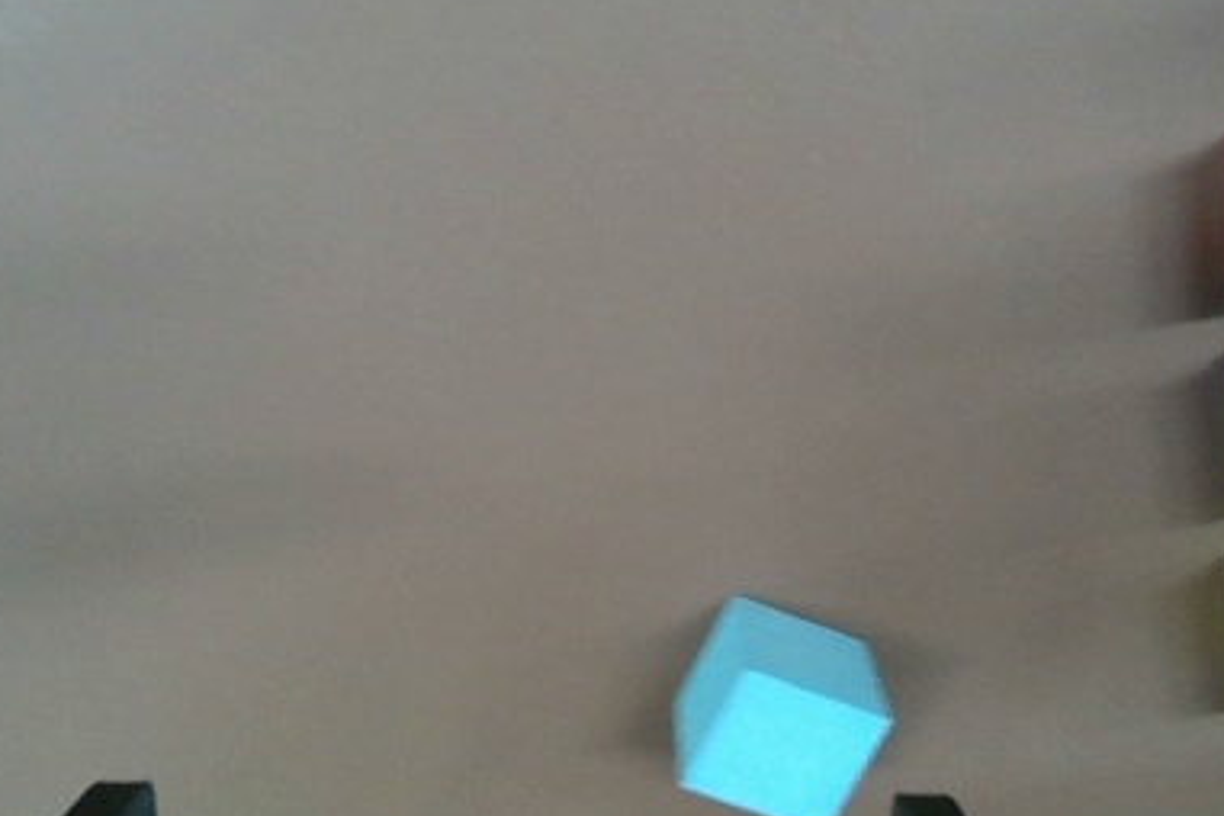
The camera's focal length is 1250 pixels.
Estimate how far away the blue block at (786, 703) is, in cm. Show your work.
Actual size ≈ 7.9 cm
Edges: (749, 808), (815, 624)
Apparent size = √((815 − 749)² + (808 − 624)²) = 195 px
Depth = focal length × actual size / apparent size = 1250 × 7.9 / 195 = 50.6 cm
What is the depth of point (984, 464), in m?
0.50
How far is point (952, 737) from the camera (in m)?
0.55
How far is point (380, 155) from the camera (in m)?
0.46
